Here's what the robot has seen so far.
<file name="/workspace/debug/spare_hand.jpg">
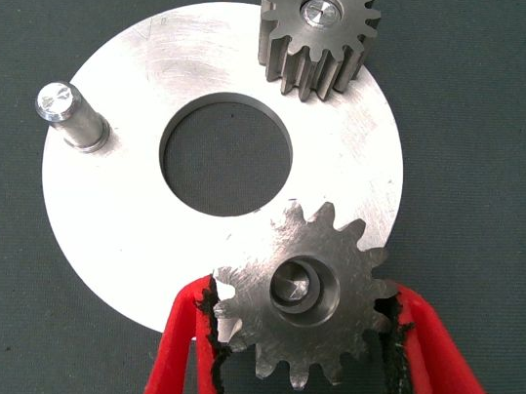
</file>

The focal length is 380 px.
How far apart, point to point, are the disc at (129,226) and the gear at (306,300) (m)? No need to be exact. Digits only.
0.08
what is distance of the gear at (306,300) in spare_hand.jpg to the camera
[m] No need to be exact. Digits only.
0.09
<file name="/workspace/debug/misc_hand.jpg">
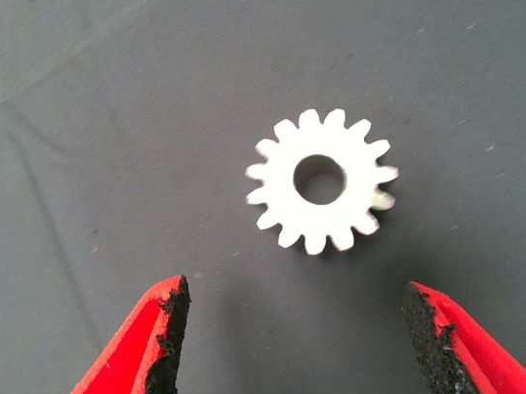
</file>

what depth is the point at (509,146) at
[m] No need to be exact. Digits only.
0.12
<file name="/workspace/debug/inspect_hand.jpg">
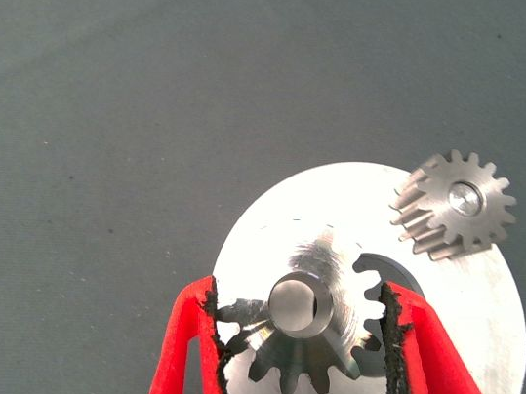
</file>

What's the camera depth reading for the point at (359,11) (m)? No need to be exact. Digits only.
0.21
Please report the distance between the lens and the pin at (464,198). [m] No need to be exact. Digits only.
0.15
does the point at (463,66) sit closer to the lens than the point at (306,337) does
No.
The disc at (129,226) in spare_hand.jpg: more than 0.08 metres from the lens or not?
Yes.
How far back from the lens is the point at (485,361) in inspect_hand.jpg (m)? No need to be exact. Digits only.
0.15
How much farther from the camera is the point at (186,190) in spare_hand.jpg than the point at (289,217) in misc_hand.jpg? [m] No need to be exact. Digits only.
0.03
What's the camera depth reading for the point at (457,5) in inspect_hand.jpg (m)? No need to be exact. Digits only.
0.22
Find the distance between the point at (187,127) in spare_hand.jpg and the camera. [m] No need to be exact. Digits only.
0.15
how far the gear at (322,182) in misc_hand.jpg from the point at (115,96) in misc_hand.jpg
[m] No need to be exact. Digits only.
0.09
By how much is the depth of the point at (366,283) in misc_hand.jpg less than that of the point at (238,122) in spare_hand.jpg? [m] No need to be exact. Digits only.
0.03
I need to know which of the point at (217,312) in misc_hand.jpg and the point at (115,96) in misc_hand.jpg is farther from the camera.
point at (115,96) in misc_hand.jpg
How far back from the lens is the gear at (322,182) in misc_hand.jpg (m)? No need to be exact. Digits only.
0.13
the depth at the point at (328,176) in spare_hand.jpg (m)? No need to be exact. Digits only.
0.14
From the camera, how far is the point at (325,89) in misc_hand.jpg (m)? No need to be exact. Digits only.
0.14
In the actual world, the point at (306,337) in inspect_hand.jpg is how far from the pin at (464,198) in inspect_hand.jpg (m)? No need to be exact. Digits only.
0.10
